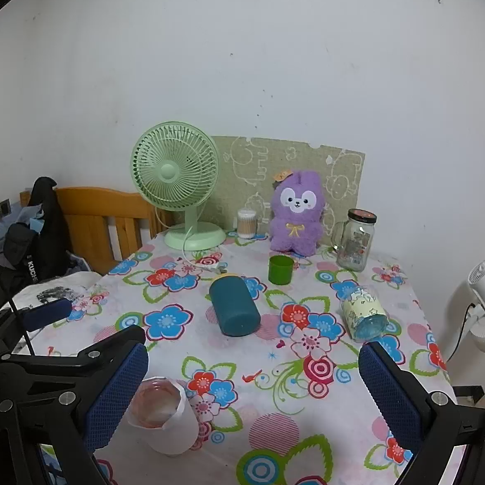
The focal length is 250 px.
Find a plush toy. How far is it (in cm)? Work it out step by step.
Pixel: (299, 202)
Edge pixels: (272, 210), (320, 214)
Apparent size = sqrt((320 - 272)**2 + (214 - 210)**2) = 48 px
Real size ~ 12.4 cm
Distance = focal length * real size / apparent size = 250 * 12.4 / 48 = 64.6 cm
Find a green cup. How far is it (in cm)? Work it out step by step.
Pixel: (280, 265)
Edge pixels: (280, 285), (281, 254)
Apparent size = sqrt((281 - 280)**2 + (285 - 254)**2) = 31 px
Real size ~ 6.6 cm
Distance = focal length * real size / apparent size = 250 * 6.6 / 31 = 53.2 cm
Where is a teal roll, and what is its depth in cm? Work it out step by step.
Pixel: (237, 314)
Edge pixels: (215, 311), (252, 300)
Apparent size = sqrt((252 - 215)**2 + (311 - 300)**2) = 39 px
Real size ~ 6.0 cm
Distance = focal length * real size / apparent size = 250 * 6.0 / 39 = 38.5 cm
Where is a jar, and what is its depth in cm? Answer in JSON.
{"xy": [354, 234], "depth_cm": 55.2}
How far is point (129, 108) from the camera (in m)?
0.630
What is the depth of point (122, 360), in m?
0.087
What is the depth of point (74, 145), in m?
0.723
